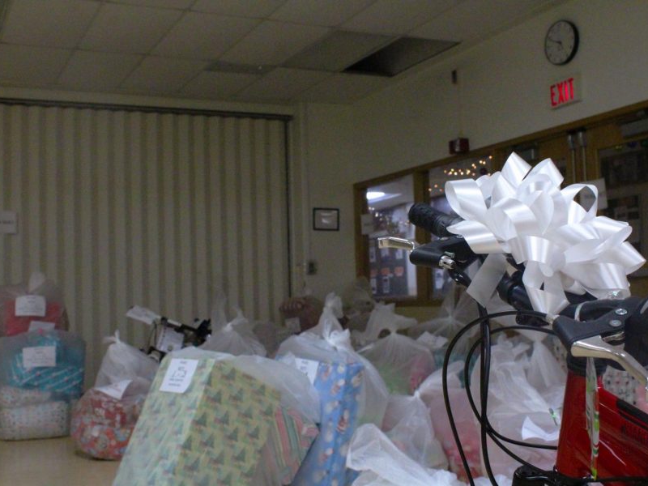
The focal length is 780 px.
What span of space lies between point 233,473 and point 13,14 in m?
3.21

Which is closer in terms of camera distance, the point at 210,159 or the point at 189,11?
the point at 189,11

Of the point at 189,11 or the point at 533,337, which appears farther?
the point at 189,11

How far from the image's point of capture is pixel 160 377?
2.82m

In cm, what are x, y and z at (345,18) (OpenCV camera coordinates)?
(13, -135, 469)

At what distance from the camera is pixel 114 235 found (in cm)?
637

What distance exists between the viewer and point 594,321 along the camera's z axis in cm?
69

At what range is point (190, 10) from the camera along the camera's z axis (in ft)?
14.7

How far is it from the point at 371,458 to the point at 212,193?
5.40m

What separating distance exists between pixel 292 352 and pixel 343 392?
42 centimetres

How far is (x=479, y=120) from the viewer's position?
5.25 meters

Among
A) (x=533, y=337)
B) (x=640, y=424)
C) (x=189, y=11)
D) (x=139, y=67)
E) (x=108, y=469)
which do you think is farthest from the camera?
(x=139, y=67)

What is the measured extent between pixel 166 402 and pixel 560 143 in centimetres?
295

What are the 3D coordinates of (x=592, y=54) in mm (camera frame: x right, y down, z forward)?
(1466, -1028, 4281)

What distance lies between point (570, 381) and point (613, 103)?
365cm

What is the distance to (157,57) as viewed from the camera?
5.36 meters

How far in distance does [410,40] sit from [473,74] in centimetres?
50

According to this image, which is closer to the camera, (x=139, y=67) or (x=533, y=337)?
(x=533, y=337)

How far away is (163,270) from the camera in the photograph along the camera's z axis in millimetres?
6510

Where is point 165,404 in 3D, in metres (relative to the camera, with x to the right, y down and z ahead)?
(-0.54, 0.55, 2.67)

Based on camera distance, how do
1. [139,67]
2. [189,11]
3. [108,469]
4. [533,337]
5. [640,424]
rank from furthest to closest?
[139,67] → [189,11] → [108,469] → [533,337] → [640,424]

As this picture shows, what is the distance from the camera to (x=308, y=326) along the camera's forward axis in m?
5.99

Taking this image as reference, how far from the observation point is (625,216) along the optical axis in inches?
164
